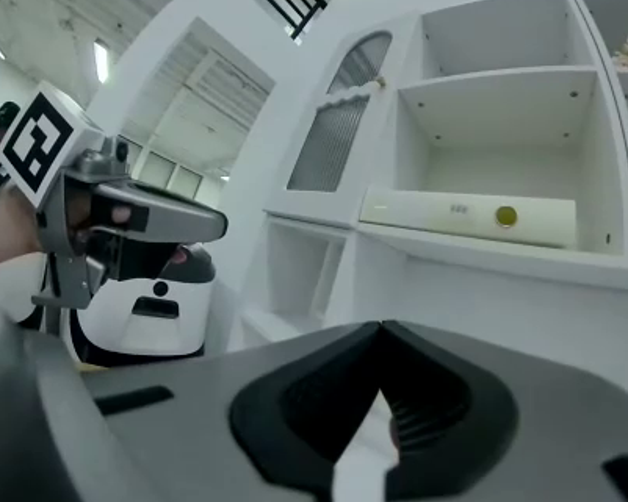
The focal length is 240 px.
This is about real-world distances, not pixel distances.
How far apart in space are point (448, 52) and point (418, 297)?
27.25 inches

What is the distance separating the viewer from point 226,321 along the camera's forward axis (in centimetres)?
103.0

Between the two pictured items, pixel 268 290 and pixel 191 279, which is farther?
pixel 191 279

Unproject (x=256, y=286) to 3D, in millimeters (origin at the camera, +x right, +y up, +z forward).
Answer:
(-142, -88, 597)

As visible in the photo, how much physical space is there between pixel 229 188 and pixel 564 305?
1.592 meters

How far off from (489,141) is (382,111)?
278mm

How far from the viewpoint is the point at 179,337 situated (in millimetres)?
881

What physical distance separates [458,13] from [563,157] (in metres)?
0.450

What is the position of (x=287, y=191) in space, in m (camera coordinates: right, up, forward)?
(-0.063, 0.132, 0.532)

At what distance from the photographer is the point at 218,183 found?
4984 millimetres

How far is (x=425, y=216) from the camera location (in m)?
0.300

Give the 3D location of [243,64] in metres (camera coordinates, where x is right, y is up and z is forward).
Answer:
(-0.610, 1.351, 1.480)

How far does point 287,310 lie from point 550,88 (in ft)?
2.543

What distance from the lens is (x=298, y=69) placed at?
138.4 cm

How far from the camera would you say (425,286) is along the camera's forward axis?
0.496 meters

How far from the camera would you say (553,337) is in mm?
291

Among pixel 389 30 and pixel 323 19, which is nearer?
pixel 389 30

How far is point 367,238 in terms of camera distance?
0.412 m

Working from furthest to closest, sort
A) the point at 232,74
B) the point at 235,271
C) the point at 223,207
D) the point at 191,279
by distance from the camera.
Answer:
the point at 232,74 → the point at 223,207 → the point at 235,271 → the point at 191,279

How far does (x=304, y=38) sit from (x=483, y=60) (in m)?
1.854

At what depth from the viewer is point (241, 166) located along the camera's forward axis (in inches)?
55.66

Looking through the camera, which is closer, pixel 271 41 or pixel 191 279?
pixel 191 279

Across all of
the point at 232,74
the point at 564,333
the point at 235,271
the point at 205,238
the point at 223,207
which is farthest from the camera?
the point at 232,74
